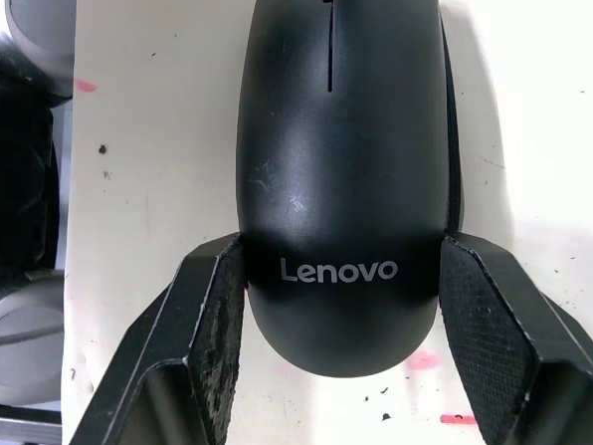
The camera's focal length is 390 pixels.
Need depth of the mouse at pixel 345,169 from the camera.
8.5 centimetres
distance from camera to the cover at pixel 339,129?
8.6 centimetres
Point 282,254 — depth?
8.8 centimetres
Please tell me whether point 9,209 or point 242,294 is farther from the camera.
point 9,209
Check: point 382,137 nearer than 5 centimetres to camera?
no
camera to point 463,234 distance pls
8.9 centimetres
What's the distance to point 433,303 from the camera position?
9.4 centimetres
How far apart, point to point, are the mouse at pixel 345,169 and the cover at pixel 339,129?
0.9 centimetres
